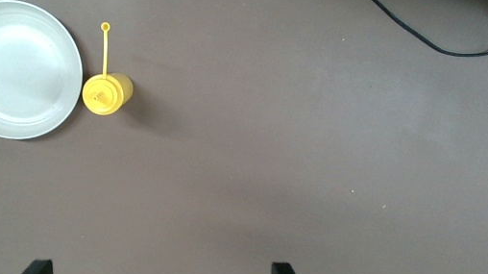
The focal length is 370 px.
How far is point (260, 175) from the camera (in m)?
0.608
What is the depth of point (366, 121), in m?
0.605
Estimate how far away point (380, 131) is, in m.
0.609
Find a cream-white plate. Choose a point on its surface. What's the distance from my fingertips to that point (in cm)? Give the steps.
Where the fingertips would meet: pixel (165, 270), depth ≈ 16.4 cm
Cream-white plate: pixel (11, 61), depth ≈ 54.9 cm
Ahead = object depth - fingertip depth = 54.9 - 16.4 = 38.5 cm
Right of the fingertips ≈ -25.5 cm
Down from the fingertips ≈ -17.0 cm
Straight-line distance = √(ahead² + right² + down²) = √(38.5² + (-25.5)² + (-17.0)²) = 49.2 cm
